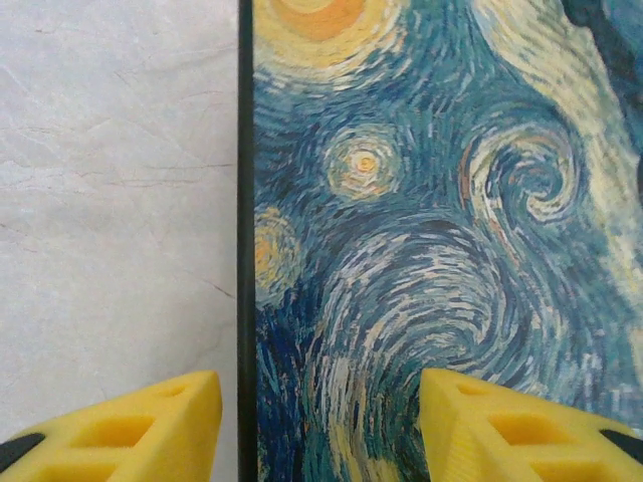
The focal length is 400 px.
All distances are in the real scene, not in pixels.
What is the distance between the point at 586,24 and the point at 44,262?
0.205 m

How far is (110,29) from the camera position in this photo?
17.6cm

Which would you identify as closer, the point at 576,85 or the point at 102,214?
the point at 576,85

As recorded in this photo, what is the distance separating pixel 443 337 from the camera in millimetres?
103

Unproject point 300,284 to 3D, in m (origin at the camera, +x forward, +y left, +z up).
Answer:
(0.102, 0.004, -0.011)

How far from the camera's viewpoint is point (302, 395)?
0.099m

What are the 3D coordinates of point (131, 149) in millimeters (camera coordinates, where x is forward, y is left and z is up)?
(171, 80, 41)

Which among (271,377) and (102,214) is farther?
(102,214)

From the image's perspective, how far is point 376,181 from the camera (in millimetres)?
107

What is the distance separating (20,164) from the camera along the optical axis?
15.9 cm

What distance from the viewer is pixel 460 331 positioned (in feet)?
0.338

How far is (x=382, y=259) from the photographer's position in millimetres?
104

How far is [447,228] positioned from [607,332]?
0.170ft

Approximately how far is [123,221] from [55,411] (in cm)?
7.7

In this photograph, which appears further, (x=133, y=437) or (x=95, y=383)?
(x=95, y=383)

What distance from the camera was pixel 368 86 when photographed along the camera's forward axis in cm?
11.1

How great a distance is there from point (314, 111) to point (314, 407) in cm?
7.8

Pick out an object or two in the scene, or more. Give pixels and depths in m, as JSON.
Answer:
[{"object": "lid", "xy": [422, 201], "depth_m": 0.107}]
